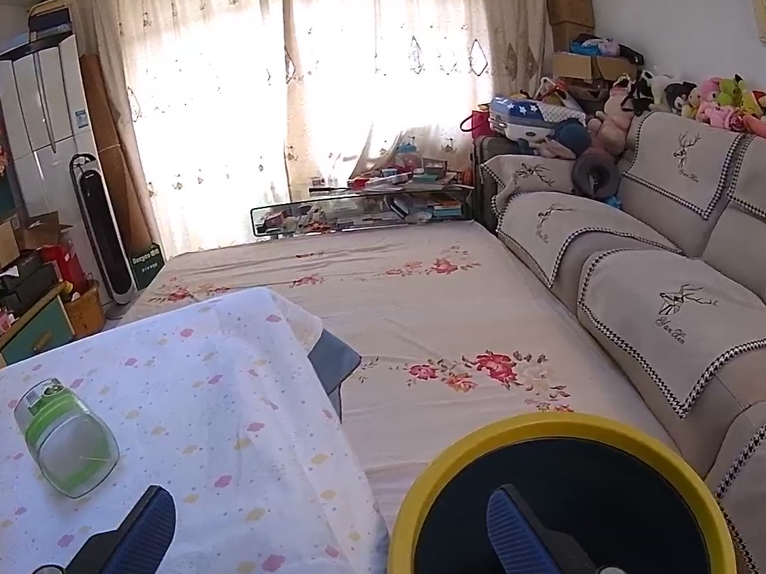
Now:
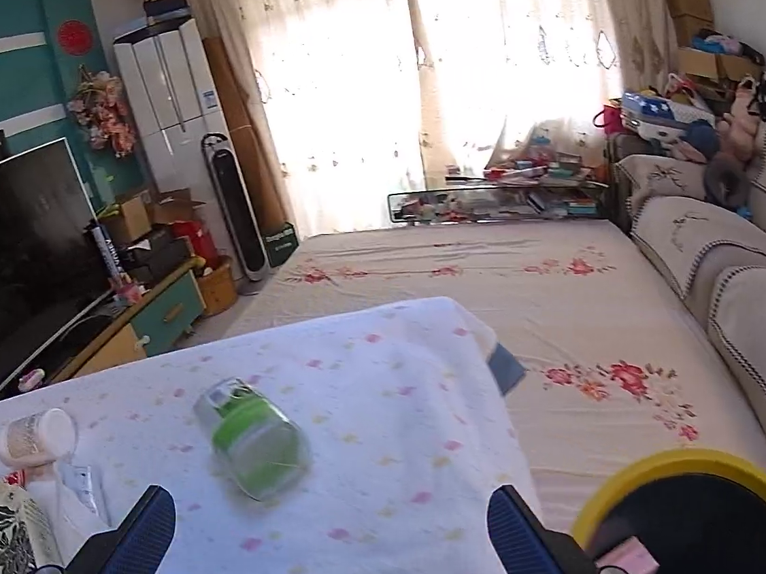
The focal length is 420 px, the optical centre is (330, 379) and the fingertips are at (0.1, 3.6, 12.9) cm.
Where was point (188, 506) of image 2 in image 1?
[15, 510]
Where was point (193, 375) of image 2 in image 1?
[25, 384]
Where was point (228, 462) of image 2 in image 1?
[39, 461]
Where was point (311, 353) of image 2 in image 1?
[129, 352]
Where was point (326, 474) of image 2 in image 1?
[135, 467]
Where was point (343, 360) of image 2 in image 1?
[157, 356]
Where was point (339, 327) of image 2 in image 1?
[155, 325]
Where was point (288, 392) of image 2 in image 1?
[106, 392]
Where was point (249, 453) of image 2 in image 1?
[56, 449]
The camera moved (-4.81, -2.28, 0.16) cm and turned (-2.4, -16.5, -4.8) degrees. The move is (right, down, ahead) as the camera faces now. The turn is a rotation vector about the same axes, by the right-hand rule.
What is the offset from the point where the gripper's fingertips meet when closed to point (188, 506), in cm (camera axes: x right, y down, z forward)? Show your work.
In image 1: (15, 510)
Lens distortion: too large to triangulate
Estimated depth ≈ 25.5 cm
Right of the camera ≈ -9.3 cm
Down from the camera ≈ 8.4 cm
Offset = (right, down, depth) - fingertips = (-9.3, 8.4, 25.5) - (0.1, 3.6, 12.9) = (-9.4, 4.8, 12.6) cm
If I closed now, would that point be between the fingertips? no
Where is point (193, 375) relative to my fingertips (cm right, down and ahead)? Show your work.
In image 1: (25, 384)
Lens distortion: too large to triangulate
Estimated depth ≈ 34.6 cm
Right of the camera ≈ -11.7 cm
Down from the camera ≈ -0.3 cm
Offset = (right, down, depth) - fingertips = (-11.7, -0.3, 34.6) - (0.1, 3.6, 12.9) = (-11.8, -3.9, 21.7) cm
If I closed now, would that point be between the fingertips? no
